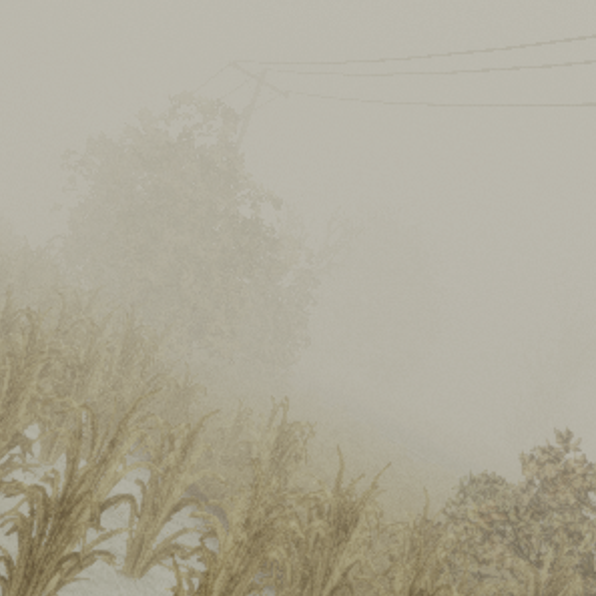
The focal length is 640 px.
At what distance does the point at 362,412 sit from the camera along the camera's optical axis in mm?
29994

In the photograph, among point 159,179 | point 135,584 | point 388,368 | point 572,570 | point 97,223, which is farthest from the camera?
point 388,368

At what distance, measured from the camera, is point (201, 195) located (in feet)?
64.0

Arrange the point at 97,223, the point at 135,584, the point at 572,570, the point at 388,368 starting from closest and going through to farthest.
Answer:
the point at 135,584 → the point at 572,570 → the point at 97,223 → the point at 388,368

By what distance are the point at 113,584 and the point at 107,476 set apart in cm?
148

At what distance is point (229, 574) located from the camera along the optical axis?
5064mm

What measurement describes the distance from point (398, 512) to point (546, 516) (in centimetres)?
448

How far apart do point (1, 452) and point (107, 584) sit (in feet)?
5.23

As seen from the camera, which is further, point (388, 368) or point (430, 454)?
point (388, 368)

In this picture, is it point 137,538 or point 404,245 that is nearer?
point 137,538

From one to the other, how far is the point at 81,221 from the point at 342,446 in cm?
1332

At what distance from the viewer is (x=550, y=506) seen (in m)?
7.54

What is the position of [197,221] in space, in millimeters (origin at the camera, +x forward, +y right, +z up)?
(19659, -2862, 2117)

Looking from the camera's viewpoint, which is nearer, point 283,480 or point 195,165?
point 283,480

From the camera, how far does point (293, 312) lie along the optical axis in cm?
2603

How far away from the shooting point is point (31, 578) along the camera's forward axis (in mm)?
4455

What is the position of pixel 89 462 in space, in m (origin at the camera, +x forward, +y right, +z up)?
(5.24, -1.66, -1.36)

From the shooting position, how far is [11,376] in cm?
634

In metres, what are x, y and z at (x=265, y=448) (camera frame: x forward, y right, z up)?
(7.48, -0.35, -1.81)
